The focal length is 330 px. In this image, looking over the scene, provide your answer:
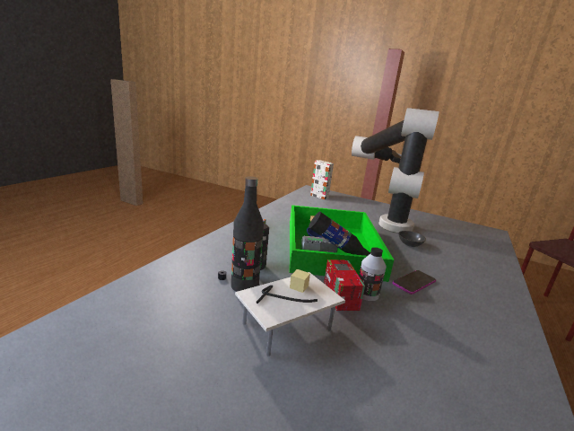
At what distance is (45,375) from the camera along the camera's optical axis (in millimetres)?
583

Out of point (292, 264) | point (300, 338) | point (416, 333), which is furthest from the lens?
point (292, 264)

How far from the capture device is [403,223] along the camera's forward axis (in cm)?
138.4

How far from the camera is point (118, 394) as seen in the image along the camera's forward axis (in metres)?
0.564

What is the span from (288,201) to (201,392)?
1.107 meters

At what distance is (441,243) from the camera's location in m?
1.313

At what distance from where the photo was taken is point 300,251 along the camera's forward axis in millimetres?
966

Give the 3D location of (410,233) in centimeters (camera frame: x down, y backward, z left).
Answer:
(7.2, -130.9, -48.5)

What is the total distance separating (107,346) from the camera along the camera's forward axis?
660 millimetres

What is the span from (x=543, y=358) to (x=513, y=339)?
66mm

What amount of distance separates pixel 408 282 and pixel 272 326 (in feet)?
1.728

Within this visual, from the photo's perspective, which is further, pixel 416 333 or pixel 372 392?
pixel 416 333

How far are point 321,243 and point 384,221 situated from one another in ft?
1.535

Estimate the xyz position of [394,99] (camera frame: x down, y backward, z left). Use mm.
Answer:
(-920, -2634, -849)

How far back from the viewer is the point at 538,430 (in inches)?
22.81

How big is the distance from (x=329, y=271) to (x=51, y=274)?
2.013 m

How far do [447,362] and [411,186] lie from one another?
0.748 m

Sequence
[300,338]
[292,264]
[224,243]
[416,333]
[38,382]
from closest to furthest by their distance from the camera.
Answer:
[38,382]
[300,338]
[416,333]
[292,264]
[224,243]

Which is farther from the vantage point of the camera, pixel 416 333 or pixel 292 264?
pixel 292 264

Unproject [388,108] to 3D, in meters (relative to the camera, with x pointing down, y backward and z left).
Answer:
(-0.831, -2.581, -0.790)

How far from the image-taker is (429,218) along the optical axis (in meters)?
1.583

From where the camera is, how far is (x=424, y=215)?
1627 mm
